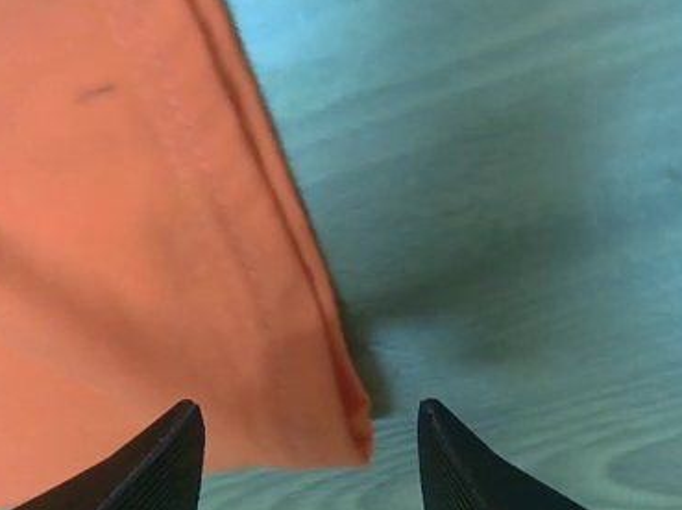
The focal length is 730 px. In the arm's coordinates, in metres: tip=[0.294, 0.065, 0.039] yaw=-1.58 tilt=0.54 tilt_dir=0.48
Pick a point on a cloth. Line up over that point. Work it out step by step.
Cloth: pixel (24, 230)
Spot straight below the gripper: (339, 363)
Offset right in the image ≈ -0.081 m
Offset up in the image ≈ 0.027 m
Image right, in the arm's axes = (cos(yaw), sin(yaw)) = (cos(-1.58), sin(-1.58)) = (-0.009, -1.000)
Image up, in the arm's axes = (-sin(yaw), cos(yaw)) = (1.000, -0.009)
Move = offset right * image right + offset up * image up = -0.081 * (-0.009, -1.000) + 0.027 * (1.000, -0.009) = (0.028, 0.081) m
Goal = tip + move = (0.294, 0.065) + (0.028, 0.081) = (0.322, 0.146) m
Length of the move = sqrt(0.028^2 + 0.081^2) = 0.086 m
Lined up to begin with (within 0.02 m)? 0.086 >= 0.02, so no
